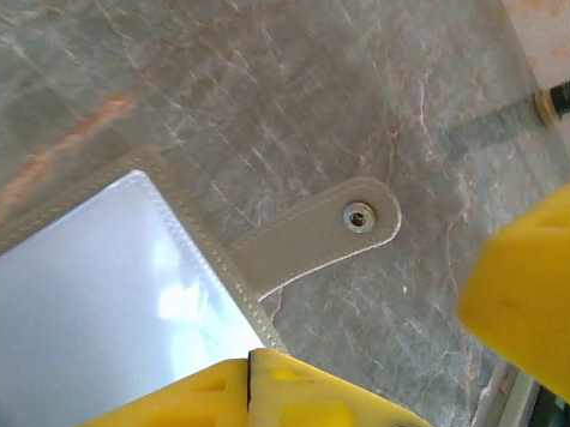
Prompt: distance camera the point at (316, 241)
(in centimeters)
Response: approximately 14.6cm

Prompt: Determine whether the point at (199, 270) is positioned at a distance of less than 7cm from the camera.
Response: nope

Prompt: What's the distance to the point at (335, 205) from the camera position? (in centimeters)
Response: approximately 13.9cm

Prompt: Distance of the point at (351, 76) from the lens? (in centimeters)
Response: approximately 24.2cm

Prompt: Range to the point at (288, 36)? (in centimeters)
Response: approximately 21.0cm

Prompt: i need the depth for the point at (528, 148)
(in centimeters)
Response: approximately 44.3cm

